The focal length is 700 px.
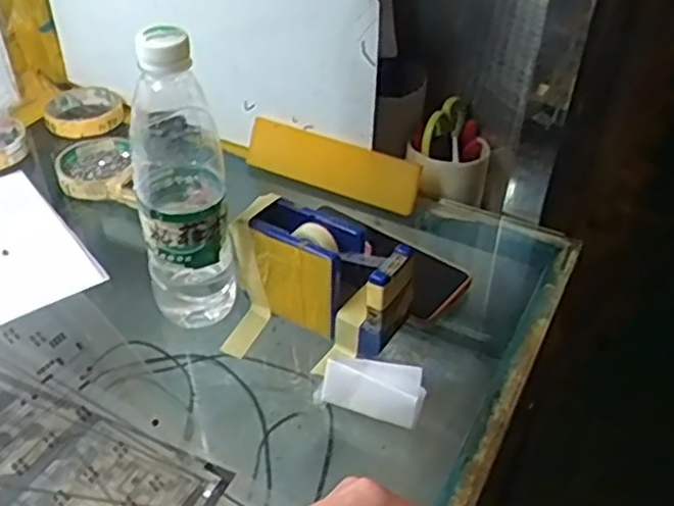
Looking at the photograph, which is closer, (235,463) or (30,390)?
(30,390)

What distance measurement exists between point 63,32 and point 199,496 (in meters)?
0.623

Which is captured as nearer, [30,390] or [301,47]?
[30,390]

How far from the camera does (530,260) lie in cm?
66.7

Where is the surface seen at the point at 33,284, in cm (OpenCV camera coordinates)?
(-25.8, 2.6, 59.2)

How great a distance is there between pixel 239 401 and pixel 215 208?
0.937 ft

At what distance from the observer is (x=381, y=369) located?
47.5 cm

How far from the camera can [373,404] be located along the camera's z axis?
0.473 m

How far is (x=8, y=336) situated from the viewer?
21.62 inches

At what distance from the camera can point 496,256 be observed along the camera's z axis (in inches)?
26.71

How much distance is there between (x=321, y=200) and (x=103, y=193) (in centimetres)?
21.6

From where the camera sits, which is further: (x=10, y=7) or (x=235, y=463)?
(x=10, y=7)

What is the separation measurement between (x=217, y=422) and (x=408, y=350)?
0.217 m

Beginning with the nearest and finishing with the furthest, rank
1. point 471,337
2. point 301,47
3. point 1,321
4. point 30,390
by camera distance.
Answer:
point 30,390 → point 1,321 → point 301,47 → point 471,337

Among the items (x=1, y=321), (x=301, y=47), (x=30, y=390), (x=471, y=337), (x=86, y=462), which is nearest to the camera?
(x=86, y=462)

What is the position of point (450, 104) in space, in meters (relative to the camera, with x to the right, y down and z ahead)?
(0.112, -0.146, 0.687)

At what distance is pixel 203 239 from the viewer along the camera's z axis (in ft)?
1.621

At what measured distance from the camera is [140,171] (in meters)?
0.473

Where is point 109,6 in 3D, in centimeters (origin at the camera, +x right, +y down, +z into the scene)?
(-24.9, -27.0, 76.6)

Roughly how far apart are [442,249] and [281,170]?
0.628 ft

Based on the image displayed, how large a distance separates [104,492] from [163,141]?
24.4 centimetres

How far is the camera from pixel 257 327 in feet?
1.813

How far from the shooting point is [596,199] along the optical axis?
1.061 m
